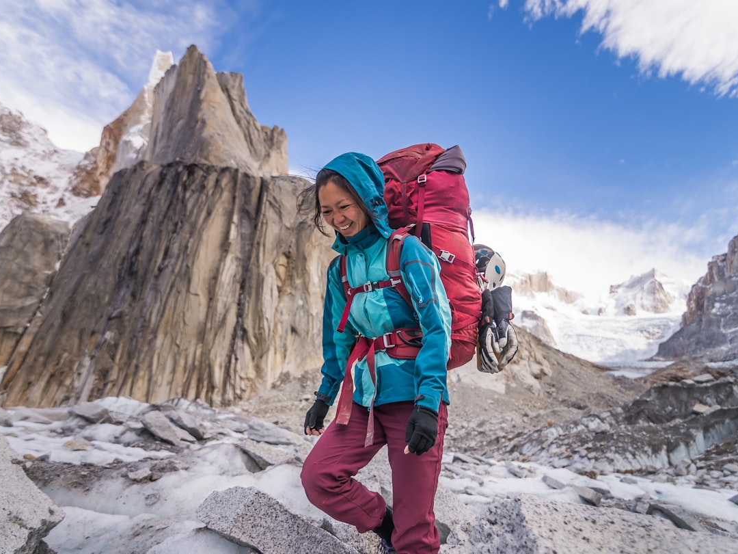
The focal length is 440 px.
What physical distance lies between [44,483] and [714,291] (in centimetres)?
8106

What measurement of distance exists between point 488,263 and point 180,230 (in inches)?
522

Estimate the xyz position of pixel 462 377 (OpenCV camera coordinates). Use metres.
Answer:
(3.16, 3.40, 15.10)

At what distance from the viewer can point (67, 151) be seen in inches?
1489

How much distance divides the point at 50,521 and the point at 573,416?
1031cm

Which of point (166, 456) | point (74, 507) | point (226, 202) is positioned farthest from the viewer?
point (226, 202)

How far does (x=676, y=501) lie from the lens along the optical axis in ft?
12.5

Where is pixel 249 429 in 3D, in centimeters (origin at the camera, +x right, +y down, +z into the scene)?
(-171, 217, 629)

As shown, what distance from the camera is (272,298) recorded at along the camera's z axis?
13.4 metres

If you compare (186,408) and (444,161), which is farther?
(186,408)

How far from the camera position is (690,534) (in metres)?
1.98

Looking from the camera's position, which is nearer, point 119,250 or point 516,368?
point 119,250

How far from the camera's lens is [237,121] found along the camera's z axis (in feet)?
65.5

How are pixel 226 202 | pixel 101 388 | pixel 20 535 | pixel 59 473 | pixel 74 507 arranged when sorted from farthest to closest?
pixel 226 202
pixel 101 388
pixel 59 473
pixel 74 507
pixel 20 535

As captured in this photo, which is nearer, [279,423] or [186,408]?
[186,408]

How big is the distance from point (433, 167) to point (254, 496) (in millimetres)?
1812

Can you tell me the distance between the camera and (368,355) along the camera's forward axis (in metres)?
1.89

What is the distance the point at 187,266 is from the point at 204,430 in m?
8.63

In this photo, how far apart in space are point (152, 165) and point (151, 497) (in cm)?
1626

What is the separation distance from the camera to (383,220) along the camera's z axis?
77.4 inches

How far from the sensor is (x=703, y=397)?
7.34 metres

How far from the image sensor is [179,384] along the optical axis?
38.4ft

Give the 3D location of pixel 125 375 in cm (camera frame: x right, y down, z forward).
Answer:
(-664, 266, 1191)
